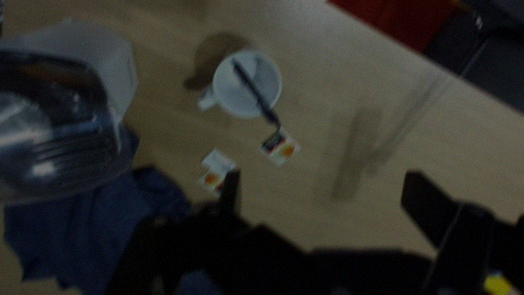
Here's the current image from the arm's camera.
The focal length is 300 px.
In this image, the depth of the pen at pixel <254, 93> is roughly 429 mm.
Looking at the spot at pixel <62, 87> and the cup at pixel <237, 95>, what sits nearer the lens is the spot at pixel <62, 87>.
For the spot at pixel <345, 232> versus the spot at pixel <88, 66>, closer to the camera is the spot at pixel <88, 66>.
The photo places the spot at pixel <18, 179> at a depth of 263 mm.
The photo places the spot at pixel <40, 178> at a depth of 276 mm.
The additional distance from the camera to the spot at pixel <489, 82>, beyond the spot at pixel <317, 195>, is 184 mm.
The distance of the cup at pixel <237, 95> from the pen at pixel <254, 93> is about 32 mm.
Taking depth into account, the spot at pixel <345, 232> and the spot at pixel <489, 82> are 588 mm apart.
